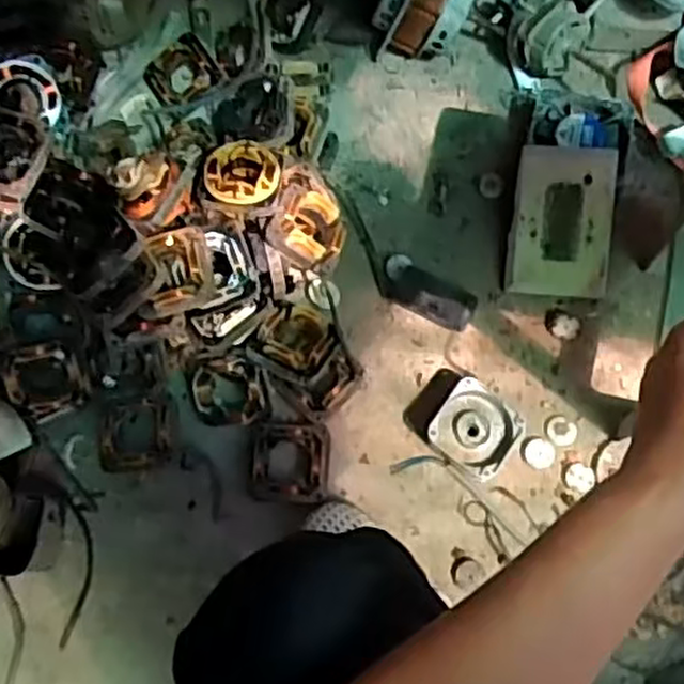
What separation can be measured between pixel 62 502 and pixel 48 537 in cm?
3.6

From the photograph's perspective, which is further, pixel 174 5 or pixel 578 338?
pixel 174 5

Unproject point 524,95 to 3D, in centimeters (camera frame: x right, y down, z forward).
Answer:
(21.9, -29.6, 95.3)

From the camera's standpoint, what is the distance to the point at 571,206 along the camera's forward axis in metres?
0.854

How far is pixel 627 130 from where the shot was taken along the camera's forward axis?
886 millimetres

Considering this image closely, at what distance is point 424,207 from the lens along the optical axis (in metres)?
0.930

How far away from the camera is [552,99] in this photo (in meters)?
0.901

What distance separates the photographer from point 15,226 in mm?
802

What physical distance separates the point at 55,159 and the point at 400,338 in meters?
0.406

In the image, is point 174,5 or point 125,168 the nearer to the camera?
point 125,168

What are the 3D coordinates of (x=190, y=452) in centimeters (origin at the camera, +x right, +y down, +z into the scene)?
(-16.2, 11.8, 88.1)

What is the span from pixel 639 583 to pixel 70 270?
610 millimetres

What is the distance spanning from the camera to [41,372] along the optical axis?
3.056 ft

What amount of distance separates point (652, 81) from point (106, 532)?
31.22 inches

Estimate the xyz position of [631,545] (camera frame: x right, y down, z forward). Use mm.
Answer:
(122, 86, 341)

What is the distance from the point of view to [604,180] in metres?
0.845

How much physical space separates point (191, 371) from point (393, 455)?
9.27 inches

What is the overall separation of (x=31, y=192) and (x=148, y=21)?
33.4cm

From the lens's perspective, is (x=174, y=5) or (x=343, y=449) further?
(x=174, y=5)

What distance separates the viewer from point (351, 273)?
3.002 ft

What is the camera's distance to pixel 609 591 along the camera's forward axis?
0.341 m
